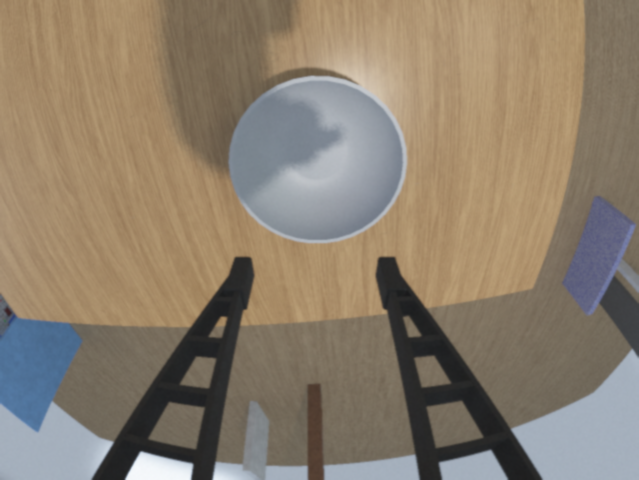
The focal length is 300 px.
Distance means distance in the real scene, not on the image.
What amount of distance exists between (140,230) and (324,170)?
8.34 inches

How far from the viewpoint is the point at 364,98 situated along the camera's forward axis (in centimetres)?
19.9

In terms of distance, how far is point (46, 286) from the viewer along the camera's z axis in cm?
34.2

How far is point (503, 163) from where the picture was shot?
0.851ft

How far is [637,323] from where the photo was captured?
1241 mm

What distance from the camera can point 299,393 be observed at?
2.123 meters

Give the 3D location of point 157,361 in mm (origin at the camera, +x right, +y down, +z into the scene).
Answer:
(-1220, 912, 1912)

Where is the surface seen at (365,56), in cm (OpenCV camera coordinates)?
(3.7, -14.7, 20.9)

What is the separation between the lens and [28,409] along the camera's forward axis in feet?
3.563

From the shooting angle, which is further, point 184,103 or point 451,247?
point 451,247

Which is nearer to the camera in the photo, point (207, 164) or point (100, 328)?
point (207, 164)

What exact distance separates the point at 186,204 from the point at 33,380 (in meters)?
2.266

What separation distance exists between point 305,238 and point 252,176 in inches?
2.67

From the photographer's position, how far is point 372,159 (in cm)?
24.6

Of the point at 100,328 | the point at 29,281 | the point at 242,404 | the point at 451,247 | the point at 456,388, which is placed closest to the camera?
the point at 456,388

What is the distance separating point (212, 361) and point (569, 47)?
221.9 centimetres

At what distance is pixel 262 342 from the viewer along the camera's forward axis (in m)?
1.748
